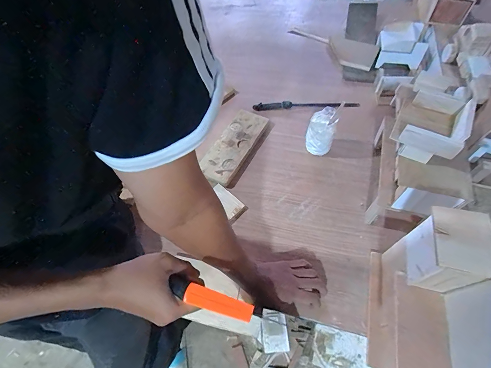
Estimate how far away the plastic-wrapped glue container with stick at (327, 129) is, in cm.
64.7
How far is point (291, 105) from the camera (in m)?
0.762
